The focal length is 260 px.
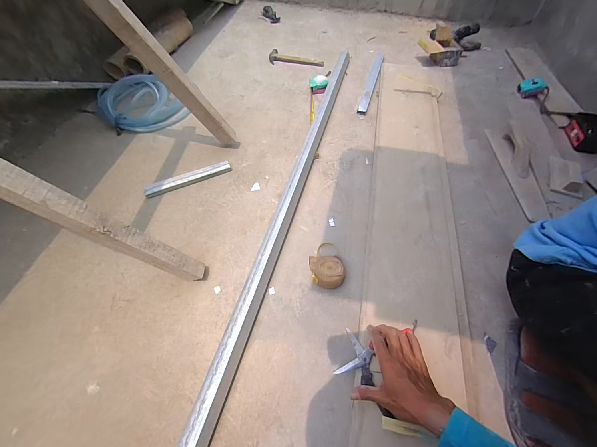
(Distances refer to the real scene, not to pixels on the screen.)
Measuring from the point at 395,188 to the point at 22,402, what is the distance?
37.85 inches

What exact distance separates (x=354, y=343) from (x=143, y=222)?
0.636 m

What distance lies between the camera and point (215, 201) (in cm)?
77.7

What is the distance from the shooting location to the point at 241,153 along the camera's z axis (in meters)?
0.908

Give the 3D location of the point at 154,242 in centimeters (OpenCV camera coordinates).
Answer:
(-28.9, 3.9, 51.9)

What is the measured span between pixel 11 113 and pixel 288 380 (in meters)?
1.160

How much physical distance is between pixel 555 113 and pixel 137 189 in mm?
1798

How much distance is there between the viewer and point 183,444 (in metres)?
0.424

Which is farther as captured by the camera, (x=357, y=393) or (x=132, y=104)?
(x=132, y=104)

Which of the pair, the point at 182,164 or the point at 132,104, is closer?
the point at 182,164

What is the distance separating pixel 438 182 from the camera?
80.4 cm

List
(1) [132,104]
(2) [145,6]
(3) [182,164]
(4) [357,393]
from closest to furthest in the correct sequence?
1. (4) [357,393]
2. (3) [182,164]
3. (1) [132,104]
4. (2) [145,6]

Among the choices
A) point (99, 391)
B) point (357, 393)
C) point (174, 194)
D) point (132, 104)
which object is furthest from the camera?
point (132, 104)

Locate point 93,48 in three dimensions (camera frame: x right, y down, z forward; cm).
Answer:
(-86.4, -73.9, 109.6)

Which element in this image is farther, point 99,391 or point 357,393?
point 99,391

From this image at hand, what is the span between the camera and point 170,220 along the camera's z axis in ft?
2.412

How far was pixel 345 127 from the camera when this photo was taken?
1005mm

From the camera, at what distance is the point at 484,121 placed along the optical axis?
1116 mm

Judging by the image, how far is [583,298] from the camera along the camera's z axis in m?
0.361

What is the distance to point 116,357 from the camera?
20.83 inches

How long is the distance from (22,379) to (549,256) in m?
0.984

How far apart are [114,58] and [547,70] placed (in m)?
2.302

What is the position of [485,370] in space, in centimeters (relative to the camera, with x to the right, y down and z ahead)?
(38.0, 30.1, 52.9)
